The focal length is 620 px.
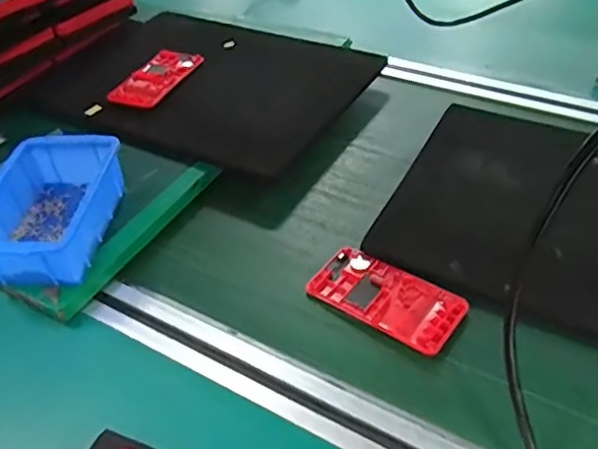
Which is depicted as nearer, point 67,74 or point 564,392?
point 564,392

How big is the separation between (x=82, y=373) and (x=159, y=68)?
15.12 inches

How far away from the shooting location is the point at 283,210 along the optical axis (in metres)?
0.598

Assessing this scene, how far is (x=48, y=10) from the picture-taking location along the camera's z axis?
0.734 metres

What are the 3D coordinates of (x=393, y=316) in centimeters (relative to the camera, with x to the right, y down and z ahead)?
(7.4, 7.2, 48.3)

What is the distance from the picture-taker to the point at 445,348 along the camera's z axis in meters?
0.464

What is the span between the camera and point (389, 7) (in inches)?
50.07

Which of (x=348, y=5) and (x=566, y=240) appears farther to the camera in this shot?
(x=348, y=5)

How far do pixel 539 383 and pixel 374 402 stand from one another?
0.114 m

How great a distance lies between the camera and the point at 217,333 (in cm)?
49.6

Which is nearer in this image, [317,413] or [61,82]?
[317,413]

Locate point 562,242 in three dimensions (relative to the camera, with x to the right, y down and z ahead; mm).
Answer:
(227, 16, 536)

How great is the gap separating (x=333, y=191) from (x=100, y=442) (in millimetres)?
317

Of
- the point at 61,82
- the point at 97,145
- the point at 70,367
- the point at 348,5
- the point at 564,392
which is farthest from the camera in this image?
the point at 348,5

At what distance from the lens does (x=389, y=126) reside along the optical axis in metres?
0.686

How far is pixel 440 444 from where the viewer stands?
414 mm

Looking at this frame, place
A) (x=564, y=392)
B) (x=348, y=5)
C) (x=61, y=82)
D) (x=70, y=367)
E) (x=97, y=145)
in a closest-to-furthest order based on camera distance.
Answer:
(x=564, y=392), (x=70, y=367), (x=97, y=145), (x=61, y=82), (x=348, y=5)

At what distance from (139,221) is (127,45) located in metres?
0.323

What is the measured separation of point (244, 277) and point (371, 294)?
0.112 meters

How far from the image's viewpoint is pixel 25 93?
75.1 cm

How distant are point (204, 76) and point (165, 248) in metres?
0.272

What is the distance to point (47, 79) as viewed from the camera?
2.504 ft

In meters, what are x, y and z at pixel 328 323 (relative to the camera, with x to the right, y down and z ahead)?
(0.024, 0.079, 0.494)
